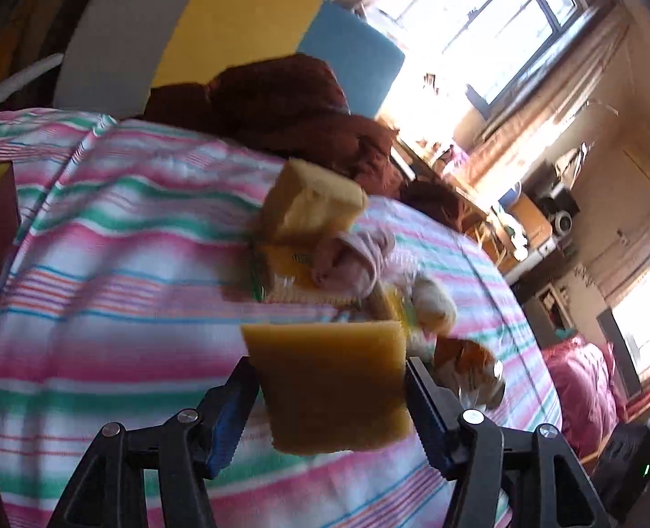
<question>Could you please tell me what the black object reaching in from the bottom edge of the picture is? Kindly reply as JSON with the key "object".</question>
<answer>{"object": "robot gripper"}</answer>
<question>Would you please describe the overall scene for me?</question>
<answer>This is a tilted view of a bedroom, with a small pile of assorted items resting on a bed and a gripper in the foreground. Bright daylight comes in through a window, and there is a cluttered desk area in the background.</answer>
<question>Give an estimate of the distance between point (138, 291) and the point near (335, 382). Report lengths in millimeters. Leave out the unit.</question>
<answer>139</answer>
<question>From where the camera sits, does point (524, 348) lie nearer than point (209, 270)? Yes or no?</question>
<answer>No.</answer>
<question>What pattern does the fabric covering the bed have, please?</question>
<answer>Multicoloured stripes</answer>
<question>Point (531, 294) — depth in millimeters? Leave out the unit.</question>
<answer>2133</answer>
<question>What's the camera's distance to the point near (335, 382) in millimeters? Leave out the unit.</question>
<answer>95</answer>
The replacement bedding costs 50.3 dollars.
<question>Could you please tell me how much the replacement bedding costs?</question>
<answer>The replacement bedding costs 50.3 dollars.</answer>
